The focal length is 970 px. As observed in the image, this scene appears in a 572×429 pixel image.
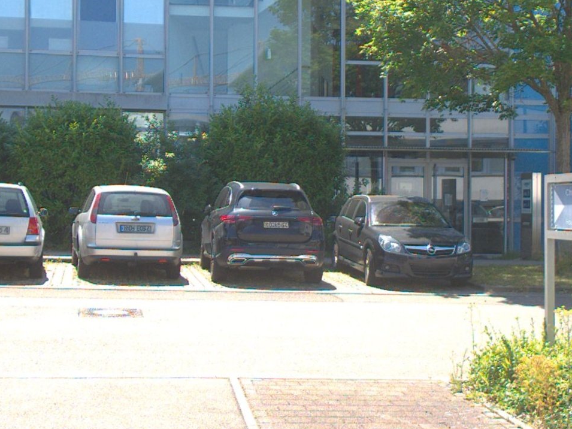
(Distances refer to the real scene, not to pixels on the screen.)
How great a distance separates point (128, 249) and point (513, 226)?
14593 millimetres

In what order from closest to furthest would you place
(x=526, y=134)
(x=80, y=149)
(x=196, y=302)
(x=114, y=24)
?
(x=196, y=302) < (x=80, y=149) < (x=114, y=24) < (x=526, y=134)

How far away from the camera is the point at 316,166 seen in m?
22.2

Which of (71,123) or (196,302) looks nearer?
(196,302)

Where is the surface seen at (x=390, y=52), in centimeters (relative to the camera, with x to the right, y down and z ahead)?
(219, -326, 2031)

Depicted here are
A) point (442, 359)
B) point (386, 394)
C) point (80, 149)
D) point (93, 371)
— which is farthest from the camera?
point (80, 149)

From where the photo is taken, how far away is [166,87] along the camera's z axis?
25.6 metres

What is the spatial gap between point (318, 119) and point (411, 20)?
17.1ft

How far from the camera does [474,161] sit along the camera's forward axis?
3035 centimetres

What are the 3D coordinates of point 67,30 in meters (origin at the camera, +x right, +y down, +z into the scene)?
(-5.68, -4.58, 25.03)

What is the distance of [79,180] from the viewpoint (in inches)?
830

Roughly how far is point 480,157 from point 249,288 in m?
16.3

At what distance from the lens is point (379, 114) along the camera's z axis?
26.6 meters

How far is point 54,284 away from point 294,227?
3.91m

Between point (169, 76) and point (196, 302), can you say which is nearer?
point (196, 302)

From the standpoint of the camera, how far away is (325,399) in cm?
744

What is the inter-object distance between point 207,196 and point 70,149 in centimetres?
314

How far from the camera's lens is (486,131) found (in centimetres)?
2927

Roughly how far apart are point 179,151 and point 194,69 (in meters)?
7.35

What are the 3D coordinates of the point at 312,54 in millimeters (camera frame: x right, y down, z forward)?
(769, -4415, 27876)

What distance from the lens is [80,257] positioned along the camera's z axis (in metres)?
18.6

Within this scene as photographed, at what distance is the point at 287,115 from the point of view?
22210 millimetres

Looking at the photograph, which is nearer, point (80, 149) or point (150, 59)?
point (80, 149)
